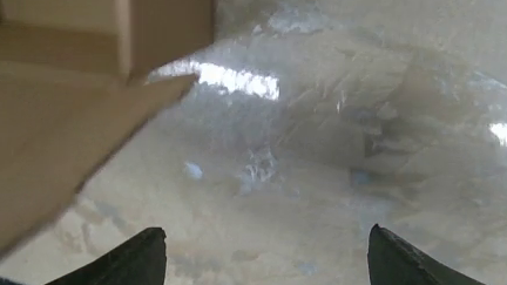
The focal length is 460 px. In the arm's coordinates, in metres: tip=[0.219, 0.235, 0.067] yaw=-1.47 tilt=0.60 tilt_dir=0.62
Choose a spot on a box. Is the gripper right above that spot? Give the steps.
Box: pixel (34, 5)
Spot straight below the gripper: (309, 178)
Offset right in the image ≈ -0.128 m
Offset up in the image ≈ 0.070 m
Image right, in the arm's axes = (cos(yaw), sin(yaw)) = (cos(-1.47), sin(-1.47)) = (0.101, -0.995)
Image up, in the arm's axes = (-sin(yaw), cos(yaw)) = (0.995, 0.101)
Move = offset right * image right + offset up * image up = -0.128 * (0.101, -0.995) + 0.070 * (0.995, 0.101) = (0.057, 0.134) m
Goal = tip + move = (0.219, 0.235) + (0.057, 0.134) = (0.276, 0.369) m
Distance to move = sqrt(0.057^2 + 0.134^2) = 0.146 m
Lined up (within 0.02 m)? 0.146 >= 0.02, so no
